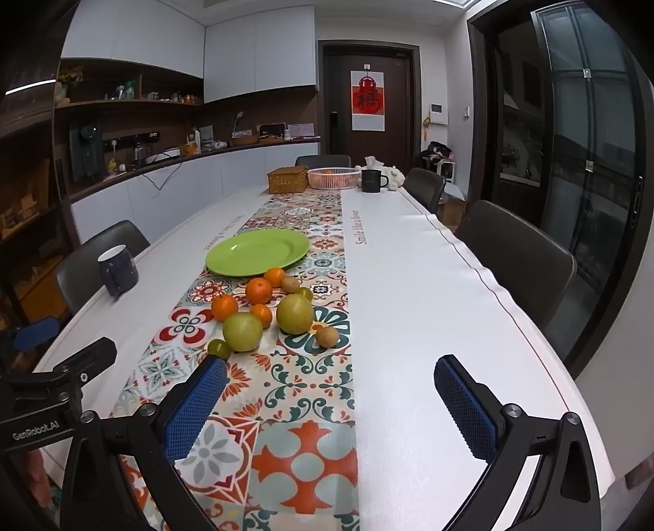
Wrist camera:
Check which of point <346, 368> and point <341, 83> is farther from the camera. -> point <341, 83>
Need depth of point <201, 337> from the camera. [centimetres] -> 31
Depth-wise, how much farther is point <215, 107> than point <503, 311>, in centimetres? -> 147
Depth reading at point <397, 299>, in centimetres? -> 38
Distance of point <294, 283> from the lens, in centimetres? -> 39
